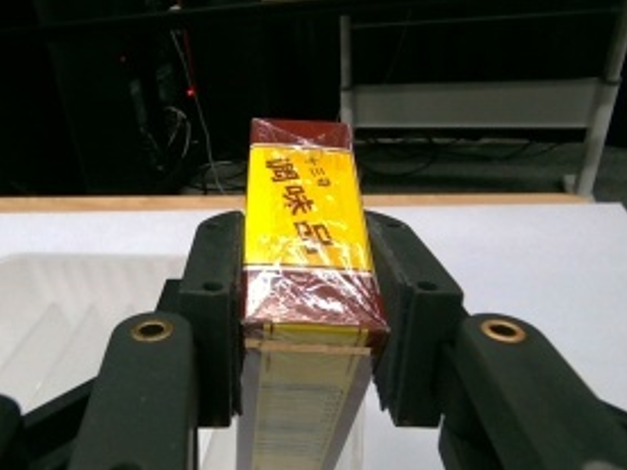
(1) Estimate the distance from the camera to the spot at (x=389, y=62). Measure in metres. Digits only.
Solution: 1.70
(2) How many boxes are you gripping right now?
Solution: You are gripping one box.
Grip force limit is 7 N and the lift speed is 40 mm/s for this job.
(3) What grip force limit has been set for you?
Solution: 7 N
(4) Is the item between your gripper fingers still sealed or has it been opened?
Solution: still sealed
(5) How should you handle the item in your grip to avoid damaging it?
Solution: Hold it firmly but gently by its sides so the box isn't crushed and the plastic wrap doesn't tear.
